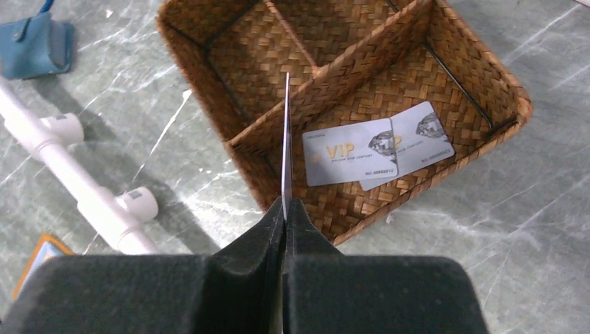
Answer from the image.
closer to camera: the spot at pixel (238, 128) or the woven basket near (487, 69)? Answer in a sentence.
Of the spot at pixel (238, 128) and the woven basket near (487, 69), nearest the camera position is the woven basket near (487, 69).
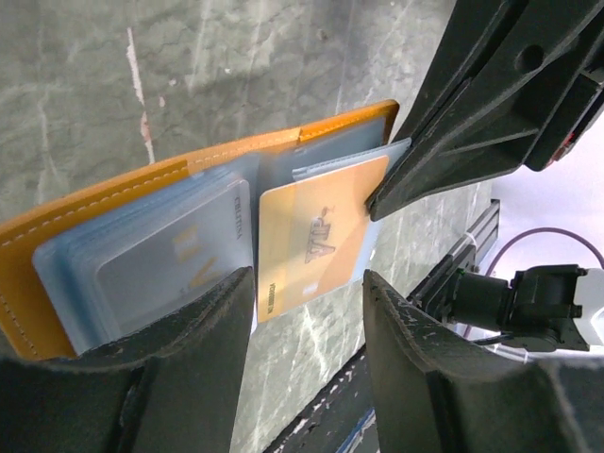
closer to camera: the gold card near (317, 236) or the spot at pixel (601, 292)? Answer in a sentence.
Of the gold card near (317, 236) and the spot at pixel (601, 292), nearest the camera position is the gold card near (317, 236).
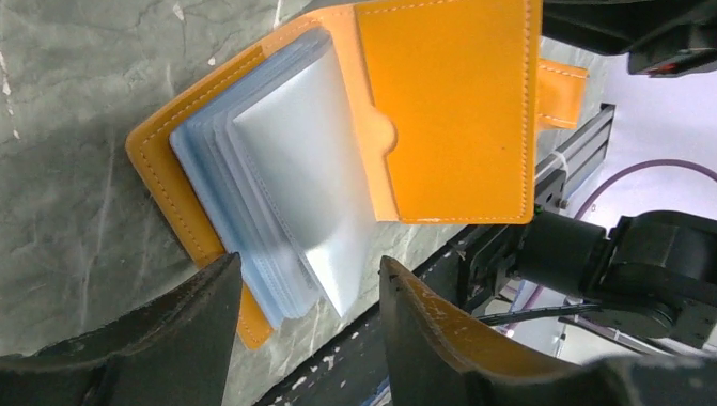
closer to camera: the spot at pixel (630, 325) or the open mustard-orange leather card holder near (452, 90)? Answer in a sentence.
Of the spot at pixel (630, 325) and the open mustard-orange leather card holder near (452, 90), nearest the camera position is the open mustard-orange leather card holder near (452, 90).
